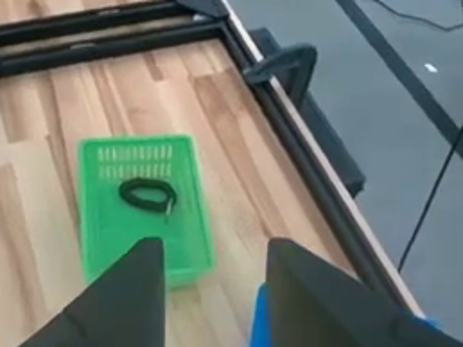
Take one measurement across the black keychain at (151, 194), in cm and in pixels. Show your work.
Real size ≈ 5.8 cm
Edge pixels: (121, 187), (175, 201)
Size in pixels = √((175 − 121)² + (201 − 187)²) = 56 px
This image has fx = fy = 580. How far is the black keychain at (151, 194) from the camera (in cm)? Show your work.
Depth = focal length × real size ÷ size in pixels = 580 × 5.8 ÷ 56 = 60.1 cm
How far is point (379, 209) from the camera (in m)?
1.67
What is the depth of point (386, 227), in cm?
162.9
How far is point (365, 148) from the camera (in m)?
1.81
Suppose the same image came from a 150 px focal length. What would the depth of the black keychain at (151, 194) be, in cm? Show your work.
Depth = focal length × real size ÷ size in pixels = 150 × 5.8 ÷ 56 = 15.5 cm
